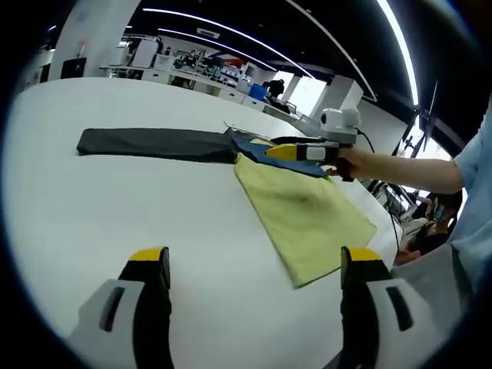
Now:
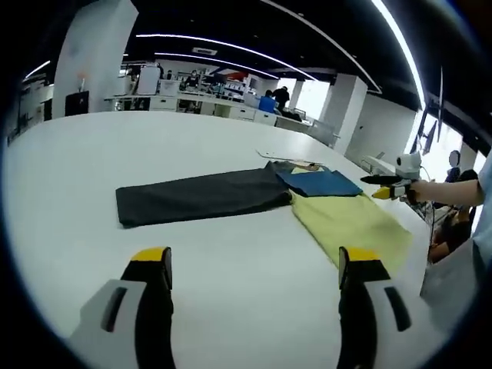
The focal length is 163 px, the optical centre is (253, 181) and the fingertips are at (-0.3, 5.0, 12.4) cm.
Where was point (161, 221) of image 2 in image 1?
[111, 153]
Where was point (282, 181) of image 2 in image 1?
[235, 144]
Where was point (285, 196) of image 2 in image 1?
[230, 154]
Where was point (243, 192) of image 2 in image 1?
[192, 145]
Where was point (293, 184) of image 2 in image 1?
[244, 148]
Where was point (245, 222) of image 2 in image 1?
[188, 170]
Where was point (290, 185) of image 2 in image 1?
[241, 149]
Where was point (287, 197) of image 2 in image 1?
[232, 155]
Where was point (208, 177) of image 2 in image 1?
[167, 130]
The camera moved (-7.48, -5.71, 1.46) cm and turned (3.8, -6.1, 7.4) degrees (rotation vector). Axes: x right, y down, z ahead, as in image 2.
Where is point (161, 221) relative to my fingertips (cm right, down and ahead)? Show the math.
Same point in image 1: (111, 153)
Lens distortion: too large to triangulate
Depth by eye ≈ 18.7 cm
Right of the camera ≈ -12.4 cm
Down from the camera ≈ 5.4 cm
From the fingertips = (right, down, depth) - fingertips = (-12.4, 5.4, 18.7) - (-0.3, 5.0, 12.4) = (-12.1, 0.4, 6.3) cm
If I closed now, would that point be between the fingertips? no
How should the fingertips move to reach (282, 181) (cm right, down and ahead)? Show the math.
Same point in image 1: (235, 144)
Lens distortion: small
Corrected for the turn = (235, 144) rotated by (-3.8, 6.1, -7.4) degrees = (249, 157)
Parallax in x = 249 - 282 = -33 px
Pixels from centre = 249 - 253 = -4 px
Depth = (focal length · move right - pixels from centre · move ahead) / parallax = (163 · (-7.48) - (-4) · 1.46) / (-33) = (-1219.24 - (-5.84)) / (-33) = -1213.4 / (-33) = 36.8 cm
Right of the camera = (x - centre x) · depth / focal length = (282 - 253) · 36.8 / 163 = 6.5 cm
Down from the camera = (y - centre y) · depth / focal length = (181 - 181) · 36.8 / 163 = 0.0 cm
From the fingertips = (right, down, depth) - fingertips = (6.5, 0.0, 36.8) - (-0.3, 5.0, 12.4) = (6.8, -5.0, 24.4) cm
If I closed now, would that point be between the fingertips? no
